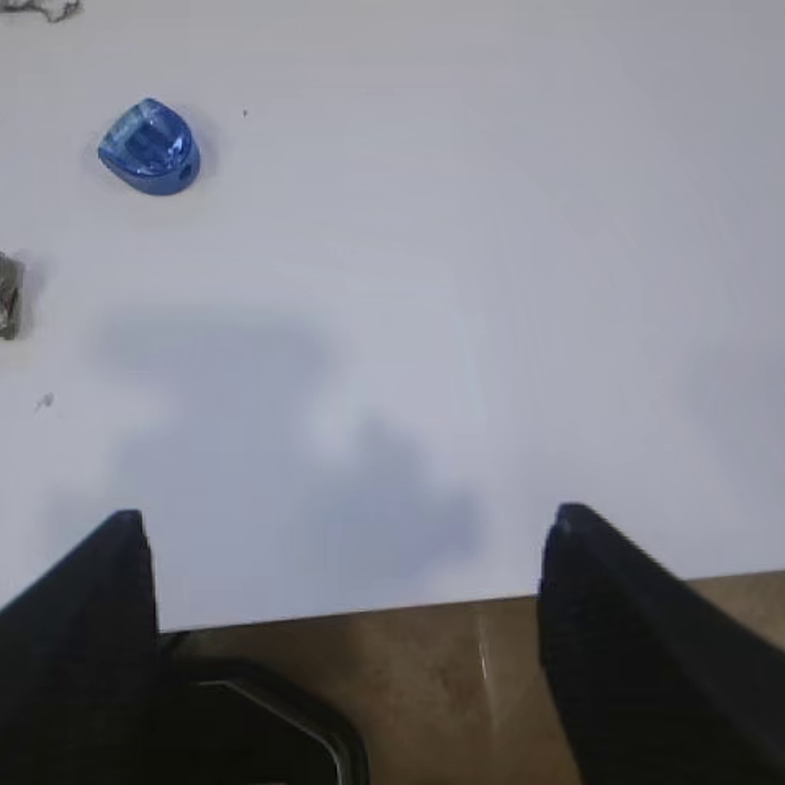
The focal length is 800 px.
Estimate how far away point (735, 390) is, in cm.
32.8
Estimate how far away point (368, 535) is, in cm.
31.7
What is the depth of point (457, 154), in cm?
36.1
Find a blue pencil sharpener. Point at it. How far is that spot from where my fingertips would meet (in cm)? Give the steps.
Where the fingertips would meet: at (342, 529), depth ≈ 12.1 cm
Blue pencil sharpener: at (148, 148), depth ≈ 35.2 cm
Forward = object depth − fingertip depth = 35.2 − 12.1 = 23.1 cm
Right of the fingertips ≈ -8.7 cm
Down from the fingertips ≈ -11.9 cm
Total distance = √(forward² + right² + down²) = √(23.1² + (-8.7)² + (-11.9)²) = 27.4 cm
